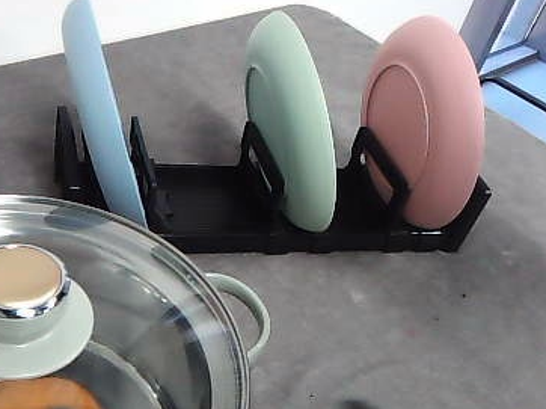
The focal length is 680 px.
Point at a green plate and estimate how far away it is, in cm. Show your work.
Location: (291, 115)
Endpoints: (261, 19), (321, 231)
Size in the image = √((321 − 261)² + (231 − 19)²) = 220 px
Physical size ≈ 19.6 cm
Depth = focal length × physical size / size in the image = 680 × 19.6 / 220 = 60.6 cm
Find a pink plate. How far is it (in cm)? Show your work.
Location: (424, 115)
Endpoints: (422, 17), (422, 227)
Size in the image = 227 − 17 = 210 px
Physical size ≈ 19.3 cm
Depth = focal length × physical size / size in the image = 680 × 19.3 / 210 = 62.5 cm
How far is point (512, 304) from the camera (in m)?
0.675
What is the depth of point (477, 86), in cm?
57.4
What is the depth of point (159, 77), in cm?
87.7
